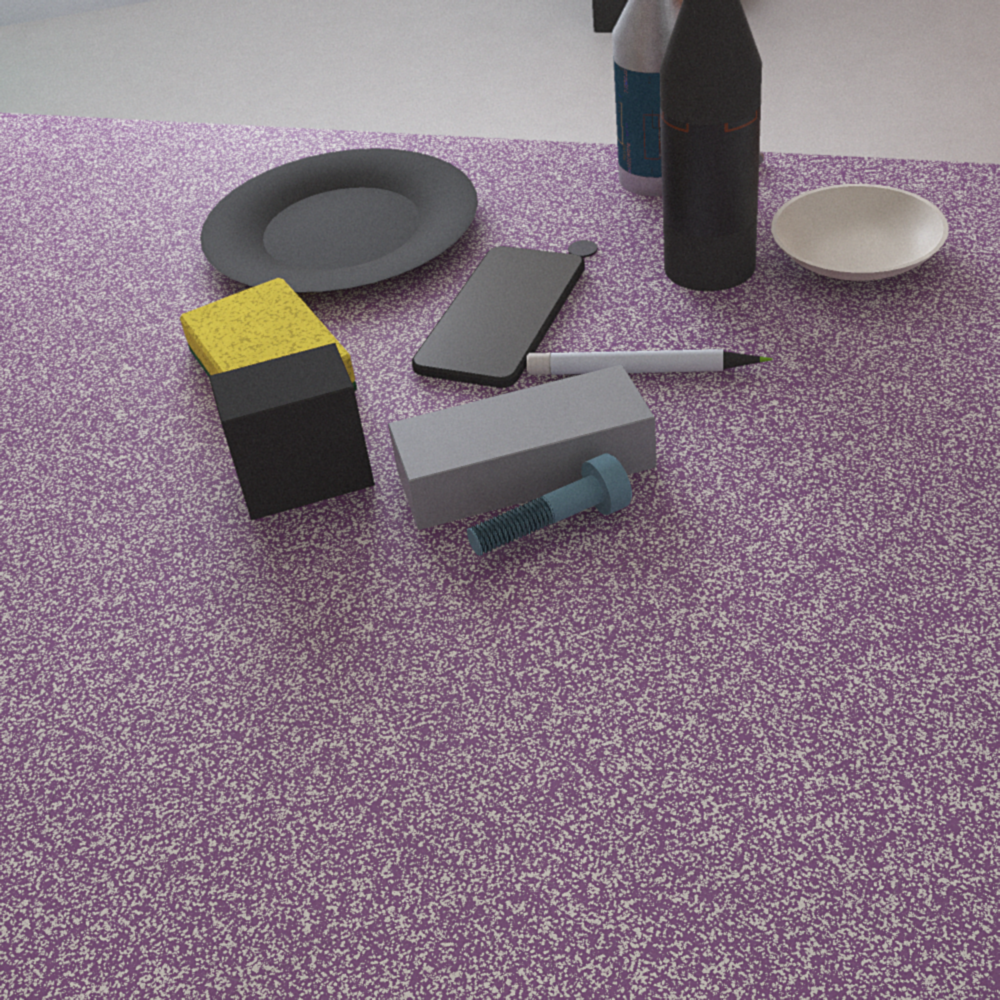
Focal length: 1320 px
Quick check: how far is the phone located at column 499, row 317 from the box located at column 293, row 430? Answer in inches.
7.6 inches.
How far off is the coin located at column 583, row 248 from whoever took this picture? Answer in inches.
35.5 inches.
Is it the box located at column 293, row 430 or the phone located at column 499, row 317 that's closer to the camera?
The box.
depth from camera for the surface at column 613, row 120
Answer in inches.
120.0 inches.
Give me the range from the camera to the marker located at column 639, row 361. Answer in inches.
30.9 inches.
How far apart are the surface at column 235, row 831 and the marker located at column 639, row 361 in real space, point to point? Answer in inches.
14.4 inches.
Between the coin located at column 583, row 248 and the surface at column 765, row 138, what's the distance? Answer in inches.
85.4 inches.
